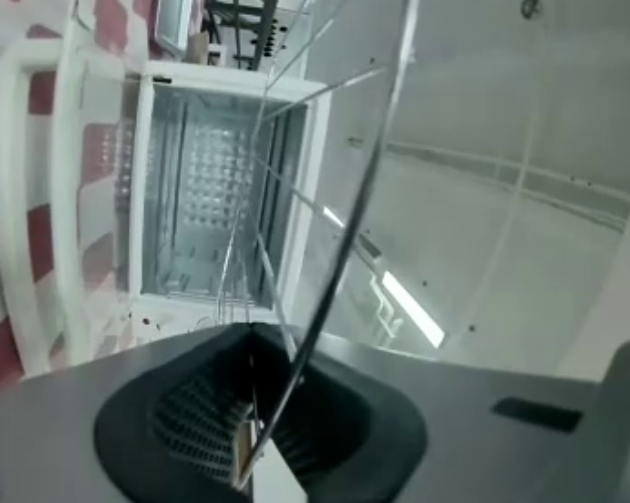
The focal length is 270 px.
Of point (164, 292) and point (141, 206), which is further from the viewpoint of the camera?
point (164, 292)

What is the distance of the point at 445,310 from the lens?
322.9 cm

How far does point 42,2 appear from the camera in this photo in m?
0.08

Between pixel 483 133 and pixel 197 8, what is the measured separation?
3280mm

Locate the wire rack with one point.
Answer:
(301, 361)

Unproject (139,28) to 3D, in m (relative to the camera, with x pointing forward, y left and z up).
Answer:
(0.232, 0.218, 0.288)

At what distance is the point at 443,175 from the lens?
3299mm

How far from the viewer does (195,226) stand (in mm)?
578

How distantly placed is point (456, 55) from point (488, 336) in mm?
3340

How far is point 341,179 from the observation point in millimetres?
6279

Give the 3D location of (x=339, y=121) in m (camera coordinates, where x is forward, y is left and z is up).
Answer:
(5.761, -0.641, 2.871)

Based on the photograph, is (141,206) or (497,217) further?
(497,217)

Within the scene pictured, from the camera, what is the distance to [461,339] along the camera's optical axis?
292.7cm

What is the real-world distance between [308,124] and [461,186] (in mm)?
3280

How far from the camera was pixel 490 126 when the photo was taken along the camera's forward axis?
2710mm

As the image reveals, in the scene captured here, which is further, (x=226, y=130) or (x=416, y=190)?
(x=416, y=190)

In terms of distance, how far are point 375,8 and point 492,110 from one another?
368.2 centimetres

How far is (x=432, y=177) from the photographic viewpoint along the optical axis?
3.54m
